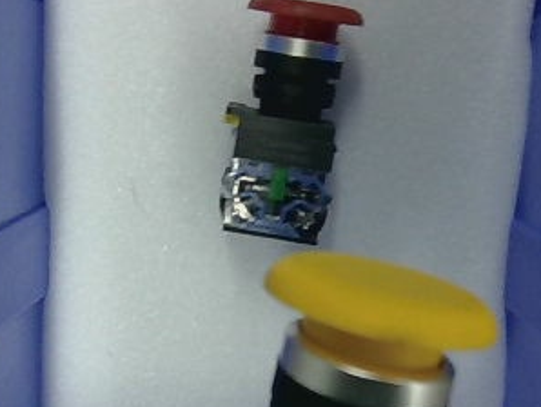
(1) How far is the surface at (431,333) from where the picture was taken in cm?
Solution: 14.4 cm
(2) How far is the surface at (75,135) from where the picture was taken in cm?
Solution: 30.5 cm
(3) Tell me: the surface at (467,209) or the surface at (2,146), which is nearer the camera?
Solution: The surface at (2,146)
